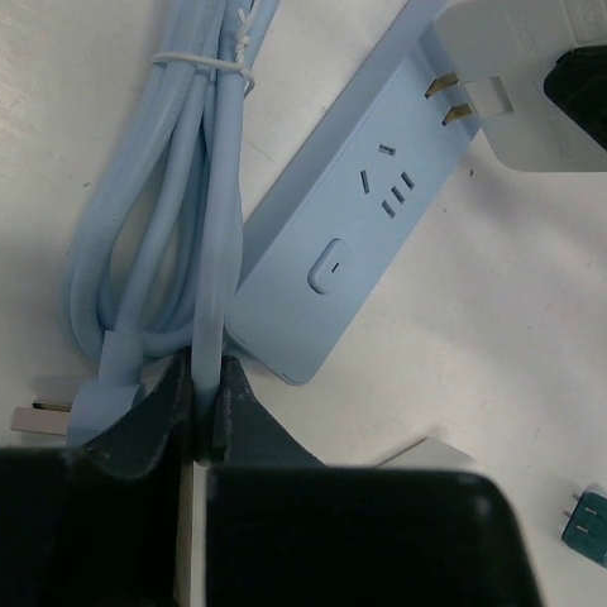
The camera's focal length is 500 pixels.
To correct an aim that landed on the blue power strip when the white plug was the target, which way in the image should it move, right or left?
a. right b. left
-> a
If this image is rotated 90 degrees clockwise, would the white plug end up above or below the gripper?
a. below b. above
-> a
